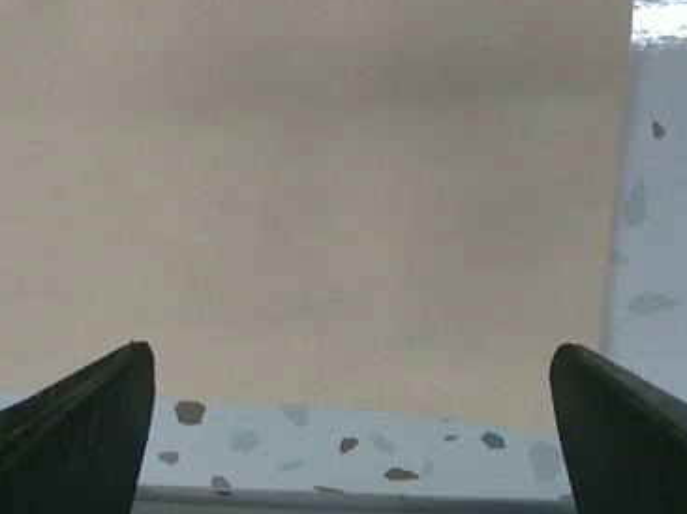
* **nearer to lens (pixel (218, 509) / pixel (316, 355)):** pixel (316, 355)
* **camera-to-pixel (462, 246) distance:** 0.23 meters
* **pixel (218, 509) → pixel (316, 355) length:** 0.11 meters
